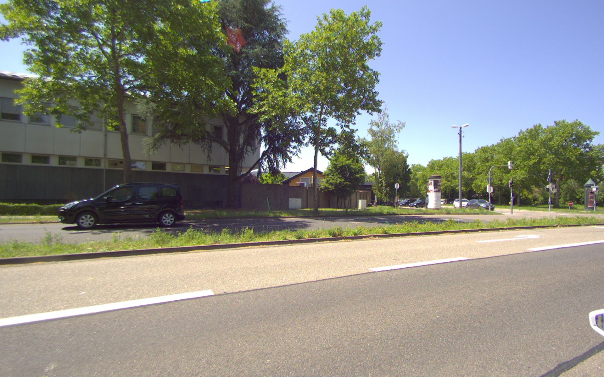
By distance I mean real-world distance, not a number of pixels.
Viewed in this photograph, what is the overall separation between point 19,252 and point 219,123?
72.6 feet

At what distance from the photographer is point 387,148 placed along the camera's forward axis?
44738 millimetres

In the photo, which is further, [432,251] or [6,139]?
[6,139]

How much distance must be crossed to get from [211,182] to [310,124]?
11.4 metres

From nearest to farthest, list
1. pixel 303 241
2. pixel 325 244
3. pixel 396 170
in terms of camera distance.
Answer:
pixel 325 244 → pixel 303 241 → pixel 396 170

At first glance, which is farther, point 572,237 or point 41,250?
point 572,237

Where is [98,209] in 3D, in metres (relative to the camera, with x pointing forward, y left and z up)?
(11.74, 7.81, -0.67)

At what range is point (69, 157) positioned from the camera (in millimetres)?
24067

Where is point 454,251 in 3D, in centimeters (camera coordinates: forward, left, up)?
(796, -385, -151)

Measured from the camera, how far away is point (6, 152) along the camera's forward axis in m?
22.3

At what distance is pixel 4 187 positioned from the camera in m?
20.7

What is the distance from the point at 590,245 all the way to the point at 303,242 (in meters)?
8.66

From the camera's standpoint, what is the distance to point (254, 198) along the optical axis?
29.5m

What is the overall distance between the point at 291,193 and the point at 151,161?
1355cm

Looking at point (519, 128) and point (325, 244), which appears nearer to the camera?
point (325, 244)

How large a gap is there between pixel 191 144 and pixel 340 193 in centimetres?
1698

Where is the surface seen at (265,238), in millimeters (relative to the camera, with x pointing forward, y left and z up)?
(8953, 1132, -1319)

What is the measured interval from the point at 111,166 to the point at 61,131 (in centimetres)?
381

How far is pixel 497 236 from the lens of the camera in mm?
10950

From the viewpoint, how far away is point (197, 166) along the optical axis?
27003mm

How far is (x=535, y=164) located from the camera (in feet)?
195

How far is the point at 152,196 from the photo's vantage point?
1250 centimetres

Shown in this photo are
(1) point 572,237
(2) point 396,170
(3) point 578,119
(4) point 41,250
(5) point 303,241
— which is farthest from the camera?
(3) point 578,119
